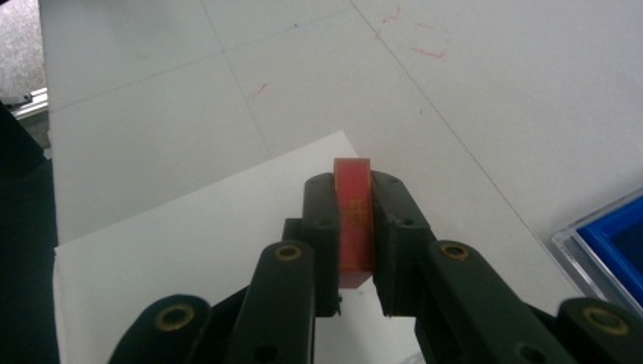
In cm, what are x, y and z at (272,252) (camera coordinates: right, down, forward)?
(-1.1, 1.5, 7.1)

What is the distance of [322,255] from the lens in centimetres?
7.7

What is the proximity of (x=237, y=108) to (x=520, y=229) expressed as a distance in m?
0.154

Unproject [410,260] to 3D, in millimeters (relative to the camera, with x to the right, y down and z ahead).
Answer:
(20, 18, 75)

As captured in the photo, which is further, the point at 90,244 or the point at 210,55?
the point at 210,55

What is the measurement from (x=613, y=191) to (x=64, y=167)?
0.272 metres

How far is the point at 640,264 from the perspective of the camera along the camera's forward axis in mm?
123

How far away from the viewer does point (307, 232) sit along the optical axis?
0.077 meters

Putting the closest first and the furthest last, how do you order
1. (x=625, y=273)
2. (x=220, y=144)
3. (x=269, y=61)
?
1. (x=625, y=273)
2. (x=220, y=144)
3. (x=269, y=61)

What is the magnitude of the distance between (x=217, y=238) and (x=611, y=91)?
0.222m

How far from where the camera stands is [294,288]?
0.060m

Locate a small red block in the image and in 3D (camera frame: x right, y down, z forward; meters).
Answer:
(352, 217), at (0.009, 0.010, 0.093)

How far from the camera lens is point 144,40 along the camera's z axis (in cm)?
21.2

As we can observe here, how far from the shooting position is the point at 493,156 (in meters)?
0.164

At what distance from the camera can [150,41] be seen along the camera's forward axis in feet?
0.692

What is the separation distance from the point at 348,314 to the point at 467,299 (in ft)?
0.283

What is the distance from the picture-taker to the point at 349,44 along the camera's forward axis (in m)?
0.203

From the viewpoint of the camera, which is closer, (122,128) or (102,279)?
(102,279)
